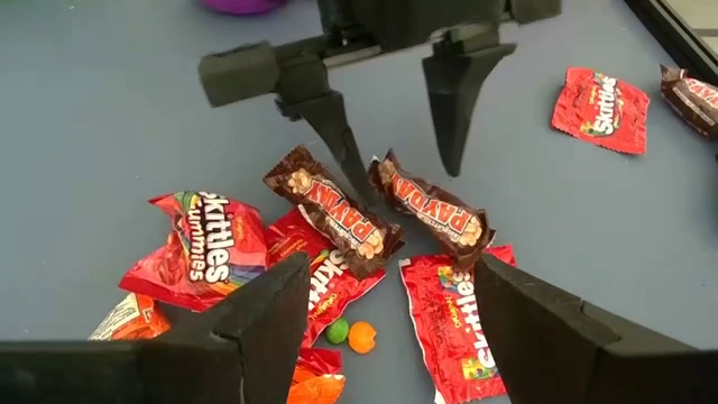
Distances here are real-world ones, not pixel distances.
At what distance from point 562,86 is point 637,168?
0.098 m

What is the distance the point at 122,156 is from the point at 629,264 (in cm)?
35.8

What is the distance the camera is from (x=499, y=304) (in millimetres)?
89

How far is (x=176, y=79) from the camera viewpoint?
30.2cm

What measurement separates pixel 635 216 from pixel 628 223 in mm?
10

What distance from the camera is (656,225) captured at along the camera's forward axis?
257 millimetres

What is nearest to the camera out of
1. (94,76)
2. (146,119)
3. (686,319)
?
(686,319)

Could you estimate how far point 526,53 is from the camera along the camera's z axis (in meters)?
0.351

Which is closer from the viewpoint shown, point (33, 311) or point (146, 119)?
point (33, 311)

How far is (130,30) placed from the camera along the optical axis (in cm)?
33.1

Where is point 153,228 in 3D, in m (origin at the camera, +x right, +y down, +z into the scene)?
(-0.133, 0.016, 0.231)

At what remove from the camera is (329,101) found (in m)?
0.171

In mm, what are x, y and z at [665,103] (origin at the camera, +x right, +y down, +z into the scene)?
(277, -91, 326)

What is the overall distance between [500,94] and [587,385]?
298mm

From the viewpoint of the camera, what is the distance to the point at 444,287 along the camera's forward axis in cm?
21.7

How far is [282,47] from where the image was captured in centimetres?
16.9

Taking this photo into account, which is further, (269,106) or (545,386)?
(269,106)
